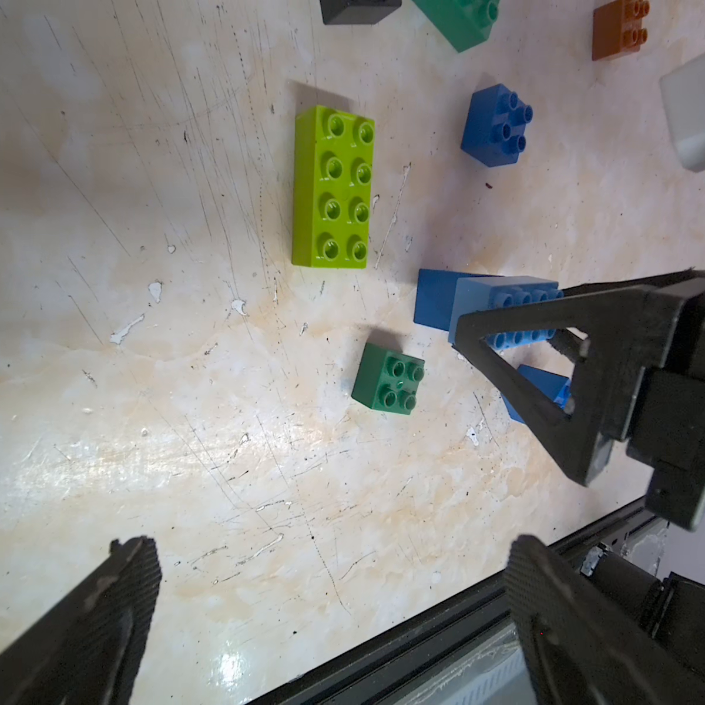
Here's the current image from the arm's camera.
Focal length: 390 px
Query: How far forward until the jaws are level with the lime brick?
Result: 122 mm
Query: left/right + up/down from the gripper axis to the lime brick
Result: right by 2 mm / up by 64 mm
